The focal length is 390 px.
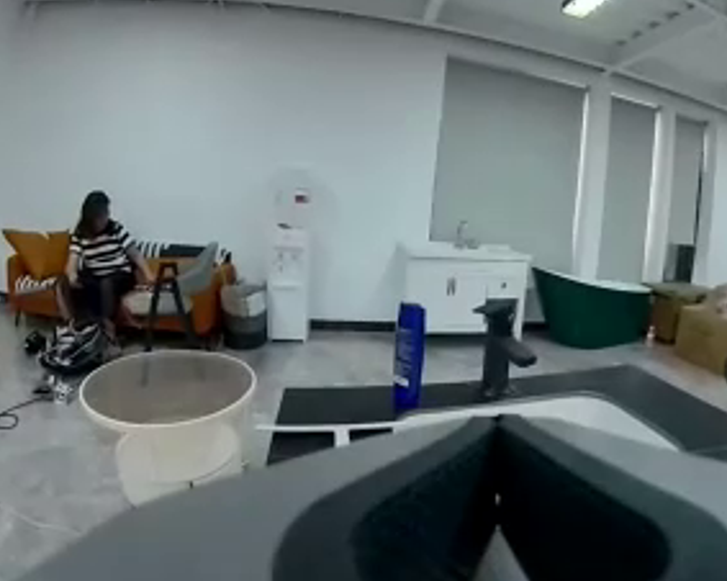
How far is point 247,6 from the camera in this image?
2.73m

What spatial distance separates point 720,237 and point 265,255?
4.82 meters

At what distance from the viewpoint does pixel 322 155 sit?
3.00 metres

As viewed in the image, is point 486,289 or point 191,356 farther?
point 486,289

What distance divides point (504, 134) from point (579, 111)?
85.5 centimetres

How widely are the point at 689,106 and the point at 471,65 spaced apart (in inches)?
102.92

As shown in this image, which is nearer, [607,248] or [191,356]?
[191,356]

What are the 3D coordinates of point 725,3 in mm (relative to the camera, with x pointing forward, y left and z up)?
(1328, -2209, 1853)

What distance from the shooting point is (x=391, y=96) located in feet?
9.55

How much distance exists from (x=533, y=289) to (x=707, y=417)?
9.101ft

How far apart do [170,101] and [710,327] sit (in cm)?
454.0

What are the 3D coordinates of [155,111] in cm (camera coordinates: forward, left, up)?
(288.4, 171.2, 132.1)

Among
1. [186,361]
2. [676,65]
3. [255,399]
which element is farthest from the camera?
[676,65]

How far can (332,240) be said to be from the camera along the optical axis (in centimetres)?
313.2

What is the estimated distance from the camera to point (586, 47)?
102.08 inches

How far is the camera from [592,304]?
8.775ft

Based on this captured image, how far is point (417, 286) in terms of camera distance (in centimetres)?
276.9

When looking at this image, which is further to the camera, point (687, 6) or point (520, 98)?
point (520, 98)

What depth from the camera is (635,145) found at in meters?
3.05

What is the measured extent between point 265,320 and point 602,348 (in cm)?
265.7

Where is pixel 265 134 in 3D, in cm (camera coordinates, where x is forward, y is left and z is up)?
(295.2, 80.0, 117.3)

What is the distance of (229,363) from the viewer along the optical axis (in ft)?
5.21

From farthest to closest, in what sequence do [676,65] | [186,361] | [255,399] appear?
[676,65]
[255,399]
[186,361]
